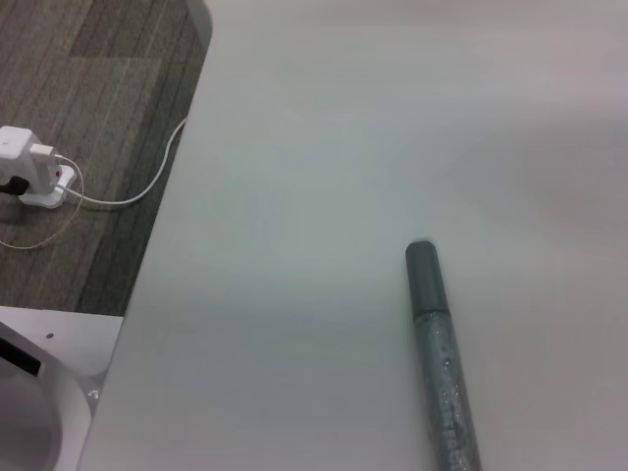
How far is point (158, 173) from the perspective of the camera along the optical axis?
1.226 meters

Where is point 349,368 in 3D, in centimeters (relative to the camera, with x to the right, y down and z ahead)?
(1.1, 4.9, 22.3)

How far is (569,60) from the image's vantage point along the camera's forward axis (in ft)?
0.949

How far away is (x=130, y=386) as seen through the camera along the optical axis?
0.228 meters

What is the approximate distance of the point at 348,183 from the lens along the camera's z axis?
0.870ft

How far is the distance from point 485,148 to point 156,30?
1.340 m

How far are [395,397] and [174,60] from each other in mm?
1310

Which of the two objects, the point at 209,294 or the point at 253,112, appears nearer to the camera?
the point at 209,294

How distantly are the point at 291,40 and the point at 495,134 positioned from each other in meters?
0.118

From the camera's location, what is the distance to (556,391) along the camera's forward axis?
21.3 cm

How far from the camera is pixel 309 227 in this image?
0.839 ft

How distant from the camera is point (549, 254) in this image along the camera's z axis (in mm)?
239

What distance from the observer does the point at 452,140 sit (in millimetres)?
272

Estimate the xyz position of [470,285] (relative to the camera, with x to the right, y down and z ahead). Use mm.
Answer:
(59, 19, 236)

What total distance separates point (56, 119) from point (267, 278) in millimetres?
1254

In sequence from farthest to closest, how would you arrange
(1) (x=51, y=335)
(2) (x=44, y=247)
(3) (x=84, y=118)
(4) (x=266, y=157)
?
(3) (x=84, y=118) > (2) (x=44, y=247) > (1) (x=51, y=335) > (4) (x=266, y=157)

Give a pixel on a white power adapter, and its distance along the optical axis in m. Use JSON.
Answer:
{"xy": [29, 166], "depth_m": 1.119}
